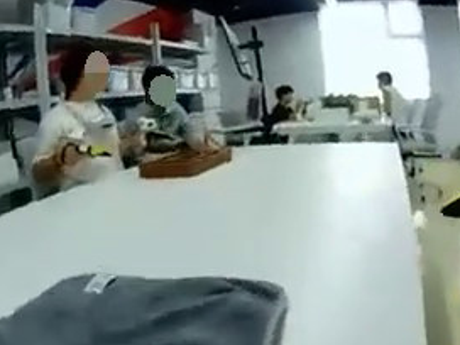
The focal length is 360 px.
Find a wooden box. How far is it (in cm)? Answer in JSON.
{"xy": [183, 163], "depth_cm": 127.8}
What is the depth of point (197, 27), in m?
4.526
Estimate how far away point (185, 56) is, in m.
4.462
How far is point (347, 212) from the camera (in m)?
0.708
